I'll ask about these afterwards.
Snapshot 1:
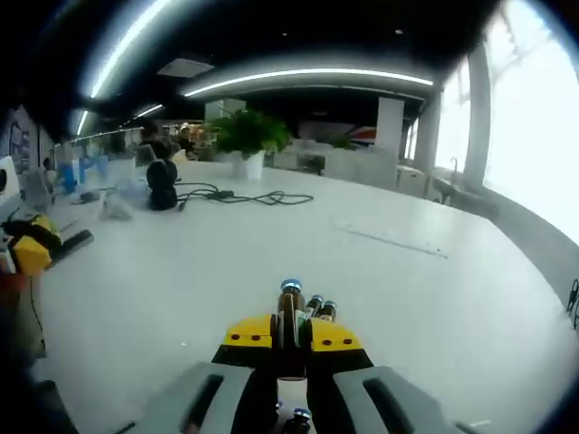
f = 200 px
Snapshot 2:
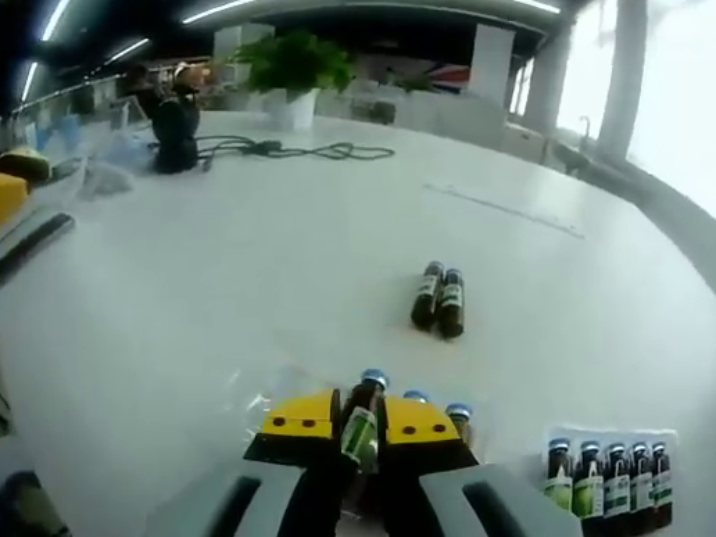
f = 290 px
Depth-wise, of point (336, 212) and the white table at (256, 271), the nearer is the white table at (256, 271).
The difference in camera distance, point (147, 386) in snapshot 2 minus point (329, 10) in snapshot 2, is -139 in.
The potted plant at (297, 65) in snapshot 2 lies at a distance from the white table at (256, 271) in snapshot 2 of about 26 in.
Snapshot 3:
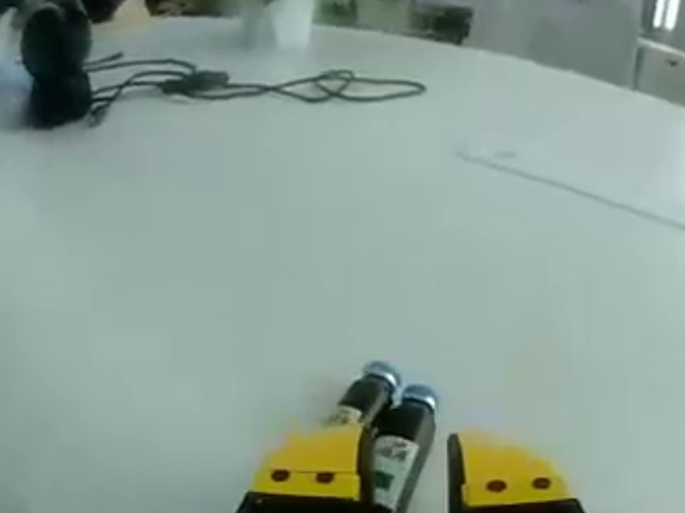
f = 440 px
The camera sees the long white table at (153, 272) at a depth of 9 in.
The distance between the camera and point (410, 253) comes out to 10 in.
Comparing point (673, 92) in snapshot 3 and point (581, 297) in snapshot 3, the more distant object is point (673, 92) in snapshot 3.
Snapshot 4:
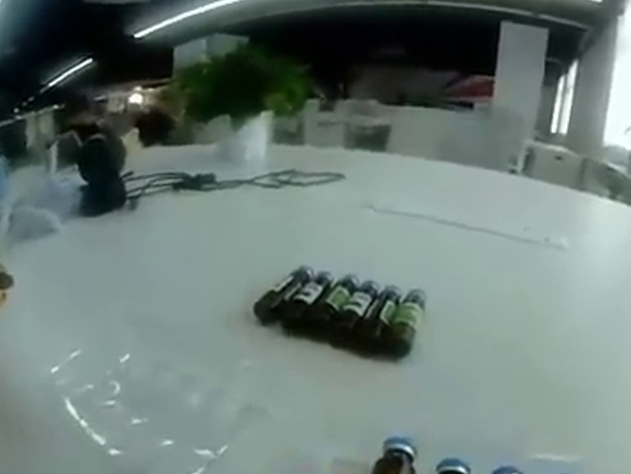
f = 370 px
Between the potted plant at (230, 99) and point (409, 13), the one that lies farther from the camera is point (409, 13).
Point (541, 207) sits 24 in from the camera.
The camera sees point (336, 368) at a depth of 9 in.
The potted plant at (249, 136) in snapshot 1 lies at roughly 29 in from the camera.
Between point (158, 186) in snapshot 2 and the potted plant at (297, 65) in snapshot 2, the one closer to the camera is point (158, 186) in snapshot 2.
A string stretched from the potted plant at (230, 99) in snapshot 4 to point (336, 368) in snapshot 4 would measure 32 in.
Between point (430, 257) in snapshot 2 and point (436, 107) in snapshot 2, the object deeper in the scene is point (436, 107) in snapshot 2.
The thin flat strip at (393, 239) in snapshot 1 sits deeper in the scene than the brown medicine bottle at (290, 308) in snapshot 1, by 12 in.
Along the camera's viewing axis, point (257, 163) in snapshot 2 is 20 in out.
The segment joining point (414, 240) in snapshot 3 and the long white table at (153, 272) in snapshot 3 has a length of 6 in.
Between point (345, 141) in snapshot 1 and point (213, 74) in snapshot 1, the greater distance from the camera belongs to point (345, 141) in snapshot 1.
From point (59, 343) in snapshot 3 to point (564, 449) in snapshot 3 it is 9 in.
